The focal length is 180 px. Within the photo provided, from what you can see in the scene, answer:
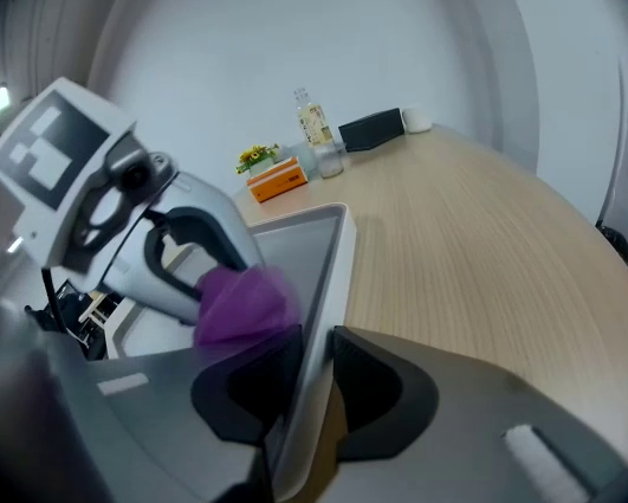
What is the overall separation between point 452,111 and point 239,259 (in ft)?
2.831

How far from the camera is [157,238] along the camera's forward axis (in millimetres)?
99

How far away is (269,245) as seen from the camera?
9.08 inches

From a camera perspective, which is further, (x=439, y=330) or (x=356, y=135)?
(x=356, y=135)

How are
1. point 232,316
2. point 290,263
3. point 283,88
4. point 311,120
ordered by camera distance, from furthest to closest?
point 283,88 > point 311,120 > point 290,263 > point 232,316

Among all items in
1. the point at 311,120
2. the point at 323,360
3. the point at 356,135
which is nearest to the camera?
the point at 323,360

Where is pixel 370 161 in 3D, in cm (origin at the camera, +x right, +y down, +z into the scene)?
(13.7, -21.8, 39.0)

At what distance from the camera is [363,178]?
326 mm

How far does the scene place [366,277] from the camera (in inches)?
5.84

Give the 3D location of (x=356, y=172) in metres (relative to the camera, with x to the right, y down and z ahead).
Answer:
(0.094, -0.176, 0.367)

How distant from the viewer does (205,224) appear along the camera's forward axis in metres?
0.123

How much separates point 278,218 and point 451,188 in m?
0.236

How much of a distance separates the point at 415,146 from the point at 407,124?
19.3 cm

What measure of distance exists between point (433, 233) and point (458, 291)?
0.223ft

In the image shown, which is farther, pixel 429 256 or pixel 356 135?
pixel 356 135

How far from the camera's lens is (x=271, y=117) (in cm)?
69.8

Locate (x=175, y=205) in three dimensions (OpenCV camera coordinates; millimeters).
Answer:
(-93, -30, 102)

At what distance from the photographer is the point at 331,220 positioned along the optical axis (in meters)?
0.209

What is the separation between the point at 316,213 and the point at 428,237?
129 mm

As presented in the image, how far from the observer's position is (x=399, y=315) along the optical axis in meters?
0.111

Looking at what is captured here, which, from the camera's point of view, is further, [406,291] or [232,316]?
[406,291]

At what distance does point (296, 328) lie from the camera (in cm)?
9.6

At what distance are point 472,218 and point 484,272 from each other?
0.070 m
